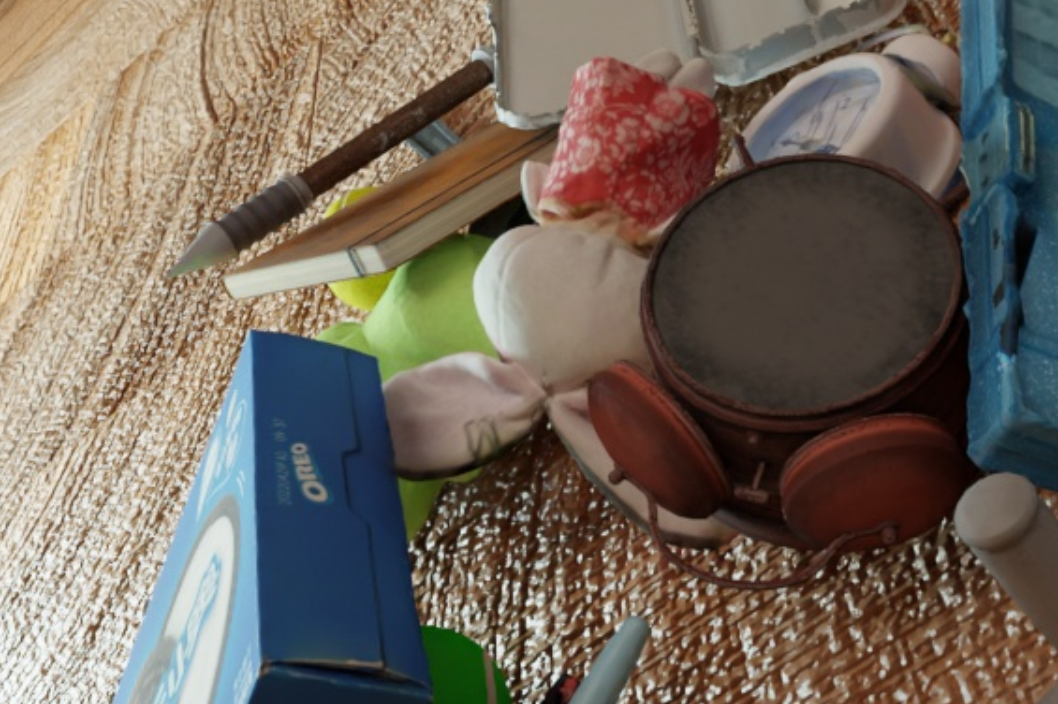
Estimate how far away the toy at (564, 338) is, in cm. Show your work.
Endpoints: (508, 231), (724, 542)
Actual size ≈ 14.4 cm
Size in the image = √((724 - 508)² + (542 - 231)²) = 379 px
Focal length ≈ 1720 px
Distance = focal length · actual size / size in the image = 1720 · 14.4 / 379 = 65.4 cm
